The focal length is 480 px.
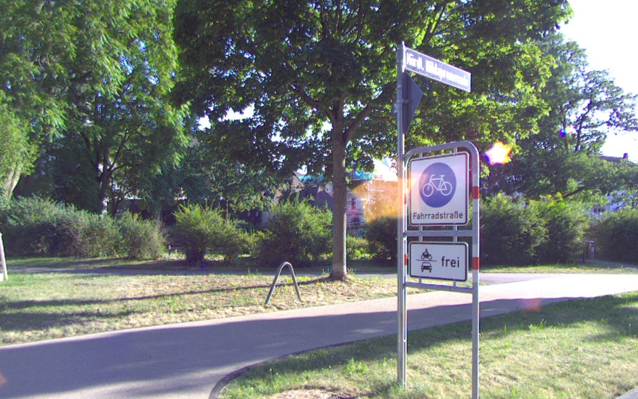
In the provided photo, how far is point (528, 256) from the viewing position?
777 inches

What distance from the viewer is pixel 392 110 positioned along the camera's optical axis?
180 inches

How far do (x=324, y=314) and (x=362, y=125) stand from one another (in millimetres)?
7011

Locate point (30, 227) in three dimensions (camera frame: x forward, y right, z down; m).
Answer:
(20.32, -12.70, 1.17)

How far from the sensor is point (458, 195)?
4196 millimetres

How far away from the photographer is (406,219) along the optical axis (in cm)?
458

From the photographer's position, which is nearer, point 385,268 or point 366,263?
point 385,268

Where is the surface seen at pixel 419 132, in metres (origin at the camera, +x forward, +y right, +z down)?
(13.01, 2.58, -1.66)

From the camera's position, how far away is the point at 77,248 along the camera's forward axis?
2002 centimetres

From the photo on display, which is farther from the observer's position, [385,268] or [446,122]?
[385,268]

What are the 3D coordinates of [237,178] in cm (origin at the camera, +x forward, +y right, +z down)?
(6050, -1037, -255)

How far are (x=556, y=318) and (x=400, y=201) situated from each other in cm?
476

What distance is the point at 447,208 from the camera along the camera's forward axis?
4.27 metres

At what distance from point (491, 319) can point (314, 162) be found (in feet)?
22.7

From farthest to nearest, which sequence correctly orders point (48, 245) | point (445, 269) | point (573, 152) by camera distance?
point (573, 152) > point (48, 245) > point (445, 269)

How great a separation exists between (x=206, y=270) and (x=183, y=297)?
5.74 meters

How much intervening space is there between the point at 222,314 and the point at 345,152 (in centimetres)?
796

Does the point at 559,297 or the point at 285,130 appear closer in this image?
the point at 559,297

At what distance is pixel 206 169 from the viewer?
48991 mm

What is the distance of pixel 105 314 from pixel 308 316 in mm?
3161

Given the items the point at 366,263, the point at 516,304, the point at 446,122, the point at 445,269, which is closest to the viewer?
the point at 445,269

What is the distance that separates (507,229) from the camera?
63.9 feet

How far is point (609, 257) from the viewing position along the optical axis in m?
21.7
